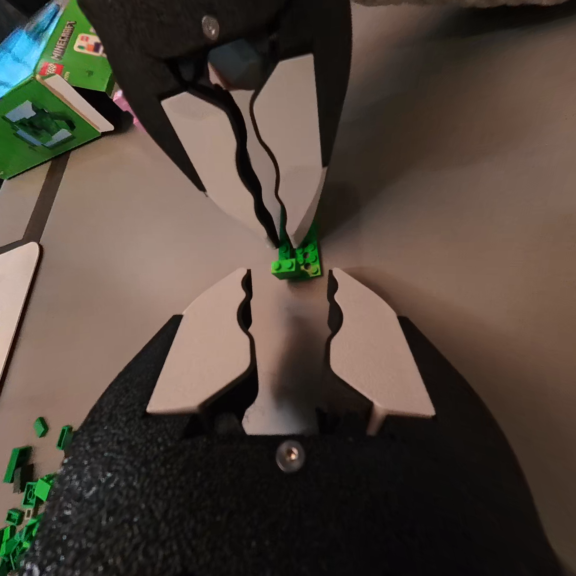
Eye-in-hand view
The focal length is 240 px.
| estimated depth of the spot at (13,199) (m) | 0.387 |
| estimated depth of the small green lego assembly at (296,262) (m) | 0.146 |
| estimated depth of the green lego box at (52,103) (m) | 0.289 |
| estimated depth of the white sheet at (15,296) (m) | 0.284 |
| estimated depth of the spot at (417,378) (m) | 0.070 |
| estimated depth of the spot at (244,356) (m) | 0.076 |
